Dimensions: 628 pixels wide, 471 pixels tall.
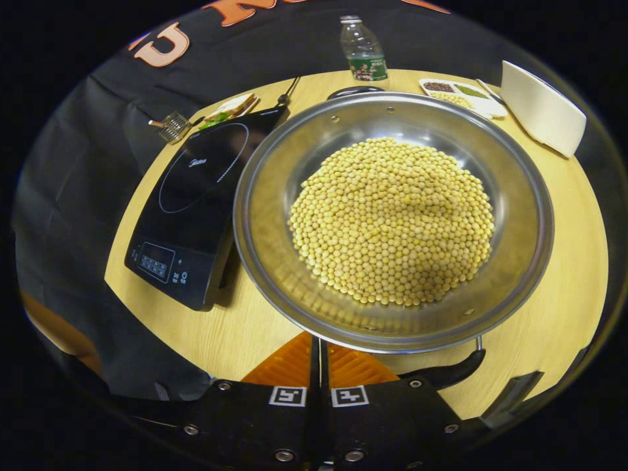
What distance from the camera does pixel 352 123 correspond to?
0.204 metres

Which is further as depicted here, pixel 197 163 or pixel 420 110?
pixel 197 163

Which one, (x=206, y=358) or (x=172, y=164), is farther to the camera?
(x=172, y=164)

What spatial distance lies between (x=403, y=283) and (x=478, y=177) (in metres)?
0.153

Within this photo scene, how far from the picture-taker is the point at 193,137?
0.334 metres

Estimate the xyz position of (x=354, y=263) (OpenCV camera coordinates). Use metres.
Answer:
(0.035, 0.028, 0.178)

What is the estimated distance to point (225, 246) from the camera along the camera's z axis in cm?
21.0

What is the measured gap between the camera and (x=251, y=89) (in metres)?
0.505

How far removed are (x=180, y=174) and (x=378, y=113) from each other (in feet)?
1.028

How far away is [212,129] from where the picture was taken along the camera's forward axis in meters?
0.319

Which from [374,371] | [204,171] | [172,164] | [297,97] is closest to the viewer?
[374,371]

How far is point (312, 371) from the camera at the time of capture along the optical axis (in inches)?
3.20

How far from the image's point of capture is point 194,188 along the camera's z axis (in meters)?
0.254

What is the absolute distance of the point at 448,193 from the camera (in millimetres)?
169

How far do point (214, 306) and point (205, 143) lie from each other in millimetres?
302

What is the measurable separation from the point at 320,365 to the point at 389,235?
0.438ft

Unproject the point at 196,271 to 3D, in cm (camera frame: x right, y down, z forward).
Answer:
(-12.8, 4.4, 19.9)
